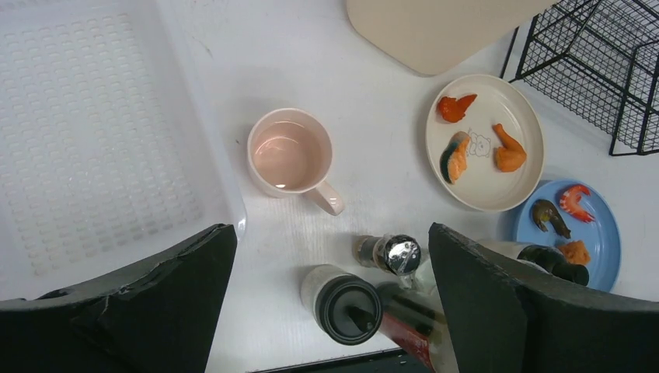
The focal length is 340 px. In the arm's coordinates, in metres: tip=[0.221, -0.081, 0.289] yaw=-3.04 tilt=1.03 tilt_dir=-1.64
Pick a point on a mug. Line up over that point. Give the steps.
Mug: at (289, 144)
Spot straight below the gripper: (272, 231)
Gap right in the image: about 0.017 m
Gap up in the image: about 0.107 m
Image right, in the arm's axes = (cos(yaw), sin(yaw)) = (cos(-3.04), sin(-3.04)) = (-0.995, -0.101)
Image up, in the arm's axes = (-sin(yaw), cos(yaw)) = (0.101, -0.995)
Move = gap right * image right + gap up * image up = 0.017 * (-0.995, -0.101) + 0.107 * (0.101, -0.995) = (-0.006, -0.108) m
Goal = tip + move = (0.221, -0.081) + (-0.006, -0.108) = (0.215, -0.189) m
Distance to move = sqrt((-0.006)^2 + (-0.108)^2) = 0.108 m
Lined up already (within 0.02 m)? 0.108 >= 0.02, so no
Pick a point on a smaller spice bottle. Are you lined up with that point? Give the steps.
Smaller spice bottle: at (390, 252)
Spot straight below the gripper: (272, 231)
Gap right in the image: about 0.105 m
Gap up in the image: about -0.021 m
Image right, in the arm's axes = (cos(yaw), sin(yaw)) = (cos(-3.04), sin(-3.04)) = (-0.995, -0.101)
Image up, in the arm's axes = (-sin(yaw), cos(yaw)) = (0.101, -0.995)
Move = gap right * image right + gap up * image up = 0.105 * (-0.995, -0.101) + (-0.021) * (0.101, -0.995) = (-0.107, 0.010) m
Goal = tip + move = (0.221, -0.081) + (-0.107, 0.010) = (0.114, -0.071) m
Distance to move = sqrt((-0.107)^2 + 0.010^2) = 0.107 m
Lined up (within 0.02 m)? 0.107 >= 0.02, so no
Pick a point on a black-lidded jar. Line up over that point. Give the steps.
Black-lidded jar: at (339, 297)
Spot straight below the gripper: (272, 231)
Gap right in the image: about 0.052 m
Gap up in the image: about -0.060 m
Image right, in the arm's axes = (cos(yaw), sin(yaw)) = (cos(-3.04), sin(-3.04)) = (-0.995, -0.101)
Image up, in the arm's axes = (-sin(yaw), cos(yaw)) = (0.101, -0.995)
Move = gap right * image right + gap up * image up = 0.052 * (-0.995, -0.101) + (-0.060) * (0.101, -0.995) = (-0.058, 0.054) m
Goal = tip + move = (0.221, -0.081) + (-0.058, 0.054) = (0.163, -0.027) m
Distance to move = sqrt((-0.058)^2 + 0.054^2) = 0.079 m
Lined up already (within 0.02 m)? 0.079 >= 0.02, so no
